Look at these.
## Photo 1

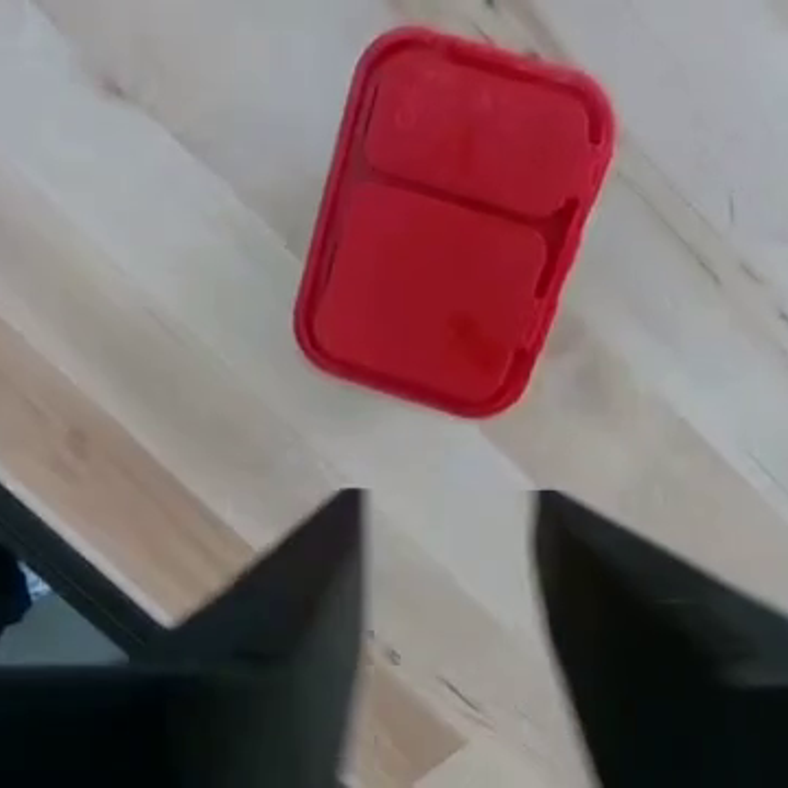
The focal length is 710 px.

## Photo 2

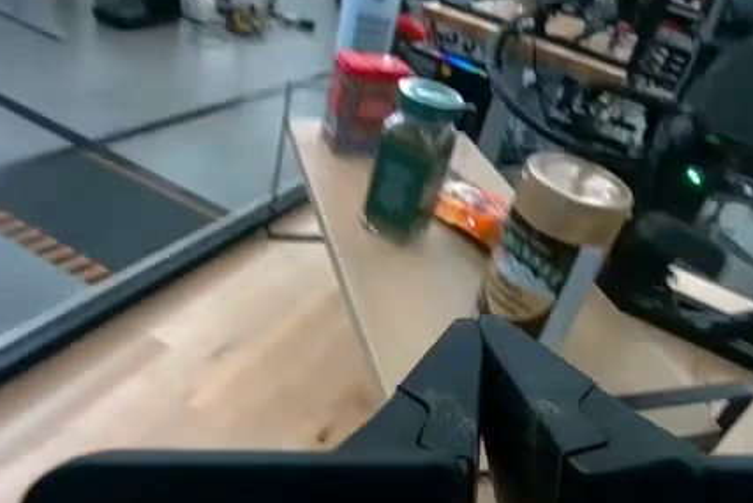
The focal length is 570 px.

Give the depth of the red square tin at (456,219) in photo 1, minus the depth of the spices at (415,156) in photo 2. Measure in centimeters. -25.5 centimetres
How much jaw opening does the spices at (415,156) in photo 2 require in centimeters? 5.0 centimetres
